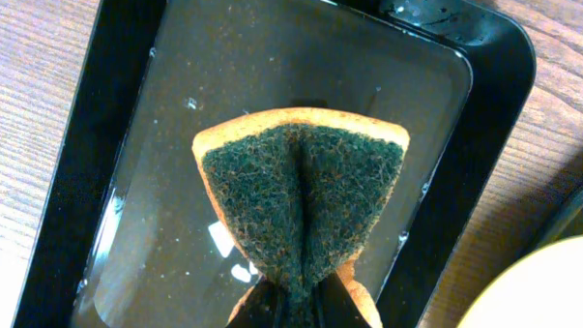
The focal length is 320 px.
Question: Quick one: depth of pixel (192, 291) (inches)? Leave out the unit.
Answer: 7.7

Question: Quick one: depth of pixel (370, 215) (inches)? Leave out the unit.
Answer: 3.1

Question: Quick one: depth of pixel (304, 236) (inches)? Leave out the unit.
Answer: 3.2

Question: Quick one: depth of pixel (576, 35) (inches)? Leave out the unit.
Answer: 6.7

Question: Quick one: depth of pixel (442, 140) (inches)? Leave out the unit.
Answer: 6.9

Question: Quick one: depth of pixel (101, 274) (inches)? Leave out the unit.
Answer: 7.6

